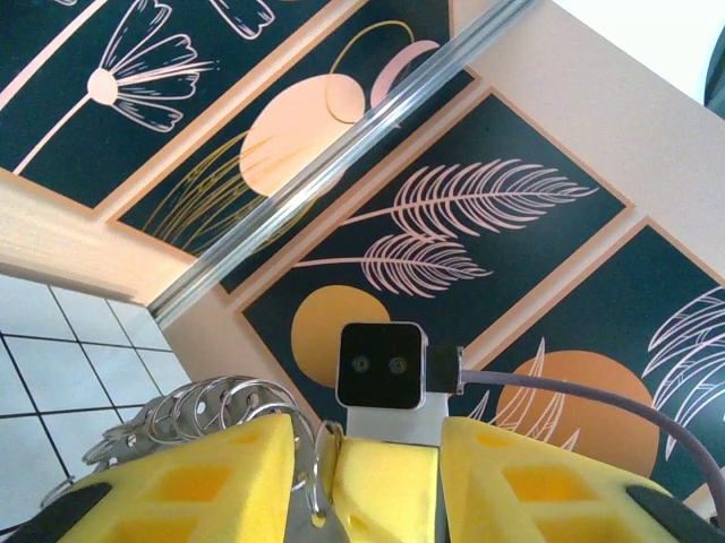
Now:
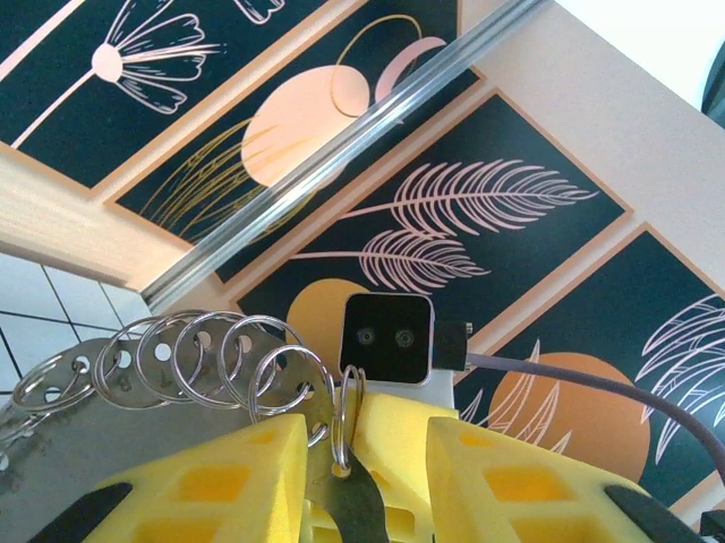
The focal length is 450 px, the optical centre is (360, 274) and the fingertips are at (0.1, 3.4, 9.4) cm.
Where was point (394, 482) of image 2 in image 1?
[371, 525]
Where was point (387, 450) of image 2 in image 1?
[366, 495]
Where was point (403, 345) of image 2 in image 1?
[397, 372]
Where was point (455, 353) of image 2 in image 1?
[448, 376]
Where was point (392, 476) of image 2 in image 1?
[369, 520]
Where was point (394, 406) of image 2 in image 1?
[373, 452]
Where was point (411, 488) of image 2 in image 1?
[388, 529]
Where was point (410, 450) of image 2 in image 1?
[390, 492]
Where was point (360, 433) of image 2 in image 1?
[339, 482]
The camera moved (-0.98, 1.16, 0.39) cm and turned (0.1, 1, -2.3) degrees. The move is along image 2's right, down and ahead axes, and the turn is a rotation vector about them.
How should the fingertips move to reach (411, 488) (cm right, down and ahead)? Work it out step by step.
Match in image 1: (388, 529)
Lens distortion: small
Without the rotation = (388, 529) rotated by (-0.1, -1, 2.3) degrees = (370, 531)
Disparity in y = 531 - 488 = 43 px
Pixels from centre = 531 - 274 = 257 px
Depth = (focal length × move down - pixels from centre × move ahead) / disparity = (450 × 1.16 - 257 × 0.39) / 43 = (522 - 100.23) / 43 = 421.77 / 43 = 9.8 cm
Right of the camera = (x - centre x) × depth / focal length = (411 - 360) × 9.8 / 450 = 1.1 cm
Down from the camera = (y - centre y) × depth / focal length = (488 - 274) × 9.8 / 450 = 4.7 cm
From the fingertips = (right, down, depth) - fingertips = (1.1, 4.7, 9.8) - (0.1, 3.4, 9.4) = (1.0, 1.3, 0.4) cm
Between the fingers? maybe
